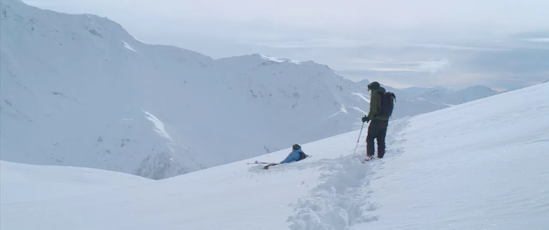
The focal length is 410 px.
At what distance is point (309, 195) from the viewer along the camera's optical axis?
6.71 metres

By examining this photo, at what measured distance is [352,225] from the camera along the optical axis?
502 centimetres

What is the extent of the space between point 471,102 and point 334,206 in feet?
39.3

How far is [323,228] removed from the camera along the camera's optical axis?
5.09 metres

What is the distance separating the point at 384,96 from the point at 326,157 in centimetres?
218

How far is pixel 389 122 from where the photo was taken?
51.5ft

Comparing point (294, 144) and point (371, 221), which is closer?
point (371, 221)

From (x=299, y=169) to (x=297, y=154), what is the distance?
1746 mm

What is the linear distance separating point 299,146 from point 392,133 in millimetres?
2974

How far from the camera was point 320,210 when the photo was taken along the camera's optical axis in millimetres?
5816

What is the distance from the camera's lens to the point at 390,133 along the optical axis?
12.4 metres

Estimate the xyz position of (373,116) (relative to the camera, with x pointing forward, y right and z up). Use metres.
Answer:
(9.09, 2.20, -0.03)

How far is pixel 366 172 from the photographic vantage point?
746cm

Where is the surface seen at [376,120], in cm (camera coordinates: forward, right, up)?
(910, 227, -12)

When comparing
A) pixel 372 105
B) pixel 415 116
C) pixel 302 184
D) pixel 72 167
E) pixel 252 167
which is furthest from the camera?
pixel 72 167

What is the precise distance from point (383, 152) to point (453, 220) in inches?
177

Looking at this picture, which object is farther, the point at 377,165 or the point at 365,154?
the point at 365,154

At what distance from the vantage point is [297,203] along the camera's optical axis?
632cm

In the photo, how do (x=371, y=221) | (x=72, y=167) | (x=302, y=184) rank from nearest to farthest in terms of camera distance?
(x=371, y=221) < (x=302, y=184) < (x=72, y=167)

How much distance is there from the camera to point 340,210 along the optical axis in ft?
18.4

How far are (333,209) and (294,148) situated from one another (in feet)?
19.0

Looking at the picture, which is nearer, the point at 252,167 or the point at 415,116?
the point at 252,167

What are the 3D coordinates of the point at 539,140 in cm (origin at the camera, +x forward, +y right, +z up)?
(613, 399, -38)
